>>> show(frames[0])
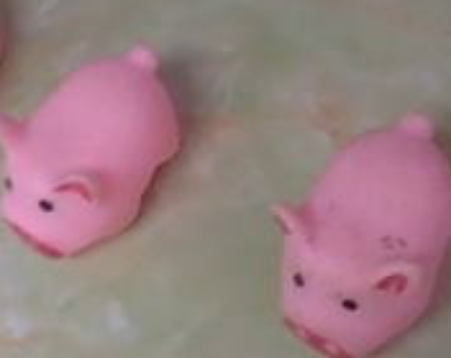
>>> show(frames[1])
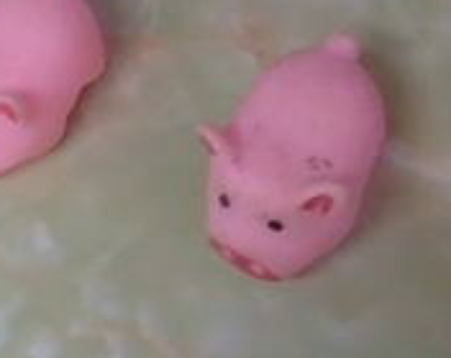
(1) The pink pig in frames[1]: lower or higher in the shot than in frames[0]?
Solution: higher
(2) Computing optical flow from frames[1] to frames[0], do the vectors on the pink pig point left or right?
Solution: right
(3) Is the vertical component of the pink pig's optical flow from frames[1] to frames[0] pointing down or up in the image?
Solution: down
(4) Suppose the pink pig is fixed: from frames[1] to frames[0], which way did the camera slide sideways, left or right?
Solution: left
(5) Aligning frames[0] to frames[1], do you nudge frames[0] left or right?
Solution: left
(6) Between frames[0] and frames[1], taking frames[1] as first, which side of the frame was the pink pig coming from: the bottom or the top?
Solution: the top
